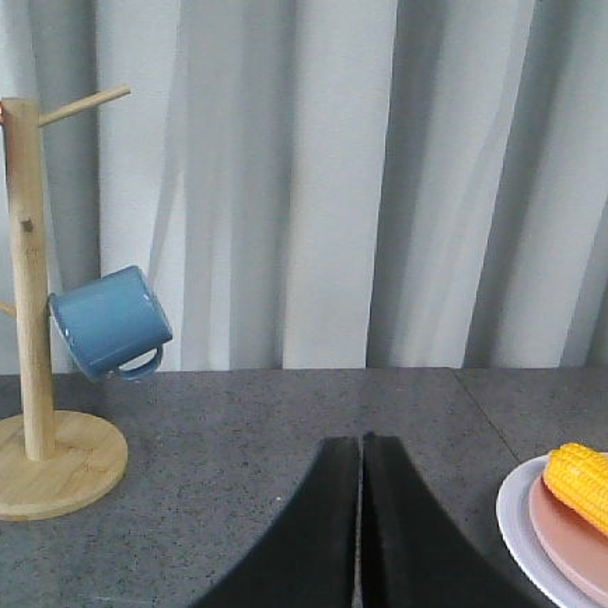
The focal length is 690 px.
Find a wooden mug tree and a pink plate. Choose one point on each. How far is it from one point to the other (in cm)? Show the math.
Wooden mug tree: pixel (44, 463), depth ~ 54.9 cm
Pink plate: pixel (604, 570), depth ~ 50.7 cm
Offset across the image ~ 43.3 cm
Depth offset = 54.9 - 50.7 = 4.2 cm
Total distance = sqrt(offset across the image**2 + depth offset**2) = sqrt(43.3**2 + 4.2**2) = 43.5 cm
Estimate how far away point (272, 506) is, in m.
0.56
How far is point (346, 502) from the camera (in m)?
0.09
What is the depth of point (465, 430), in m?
0.69
